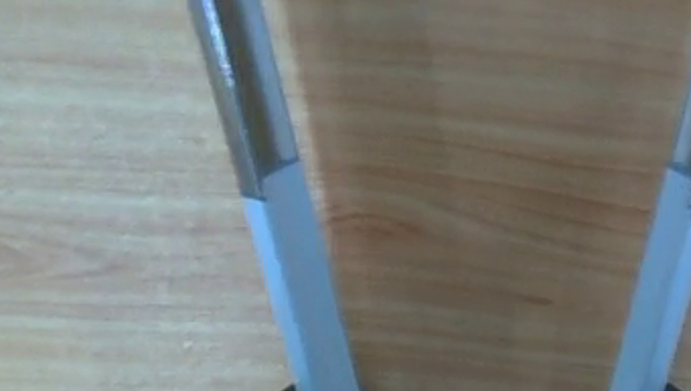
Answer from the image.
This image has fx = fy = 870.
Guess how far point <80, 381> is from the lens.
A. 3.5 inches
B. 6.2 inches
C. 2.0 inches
B
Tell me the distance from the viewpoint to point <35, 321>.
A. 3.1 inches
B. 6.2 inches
B
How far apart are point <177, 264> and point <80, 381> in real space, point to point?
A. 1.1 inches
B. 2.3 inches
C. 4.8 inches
A
